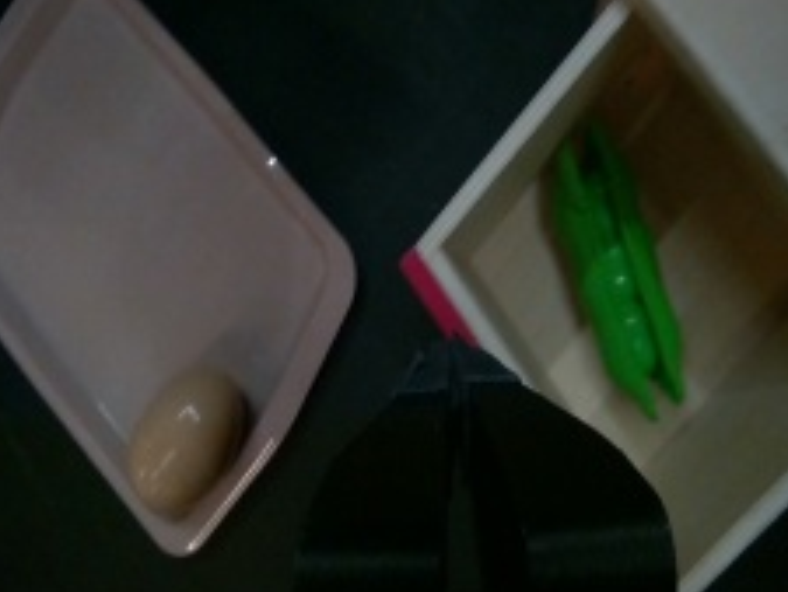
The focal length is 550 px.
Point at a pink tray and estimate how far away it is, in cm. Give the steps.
Position in the image: (131, 232)
Edge pixels: (5, 345), (257, 139)
Apparent size = √((257 − 5)² + (345 − 139)²) = 325 px
Actual size ≈ 17.4 cm
Distance = focal length × actual size ÷ apparent size = 550 × 17.4 ÷ 325 = 29.4 cm
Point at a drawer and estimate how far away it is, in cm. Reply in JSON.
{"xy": [775, 331], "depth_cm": 24.3}
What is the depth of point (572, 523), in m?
0.07
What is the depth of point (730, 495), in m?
0.18
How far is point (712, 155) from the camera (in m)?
0.25
